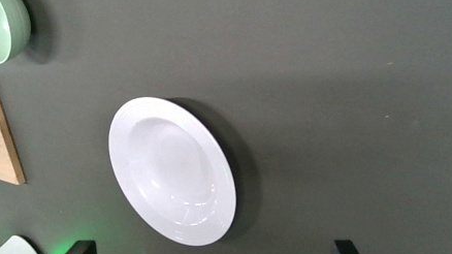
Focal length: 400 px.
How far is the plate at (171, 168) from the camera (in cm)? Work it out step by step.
Real span ≈ 21.6 cm
Edge pixels: (131, 101), (214, 240)
Apparent span = sqrt((214 - 131)^2 + (240 - 101)^2) = 162 px
Depth = focal length * real span / apparent span = 400 * 21.6 / 162 = 53.3 cm
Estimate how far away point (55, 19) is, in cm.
61.1
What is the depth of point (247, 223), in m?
0.540
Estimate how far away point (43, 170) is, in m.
0.790
